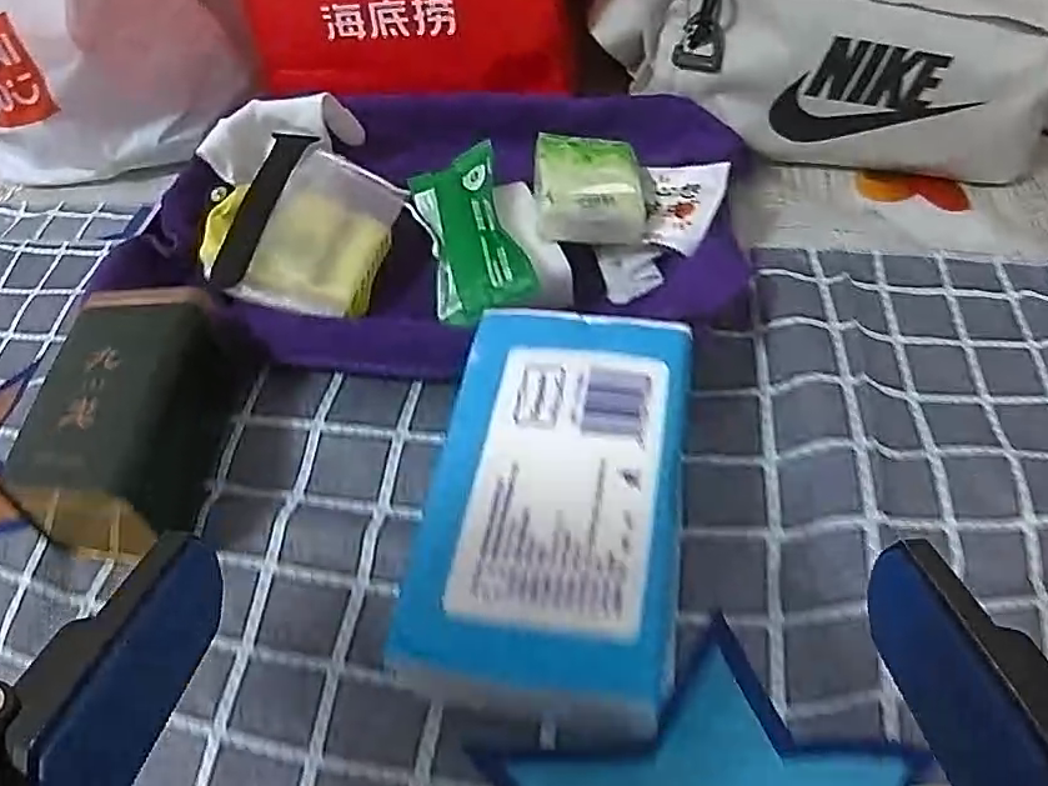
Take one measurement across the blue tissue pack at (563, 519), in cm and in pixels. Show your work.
True size ≈ 9.1 cm
Edges: (424, 501), (680, 535)
Size in the image = √((680 − 424)² + (535 − 501)²) = 258 px
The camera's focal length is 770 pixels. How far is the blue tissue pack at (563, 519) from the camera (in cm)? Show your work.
Distance = focal length × true size / size in the image = 770 × 9.1 / 258 = 27.2 cm
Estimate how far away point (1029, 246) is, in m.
0.43
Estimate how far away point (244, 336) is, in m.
0.37
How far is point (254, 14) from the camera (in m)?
0.49
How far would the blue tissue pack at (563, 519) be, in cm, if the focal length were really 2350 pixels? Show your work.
Distance = focal length × true size / size in the image = 2350 × 9.1 / 258 = 82.9 cm
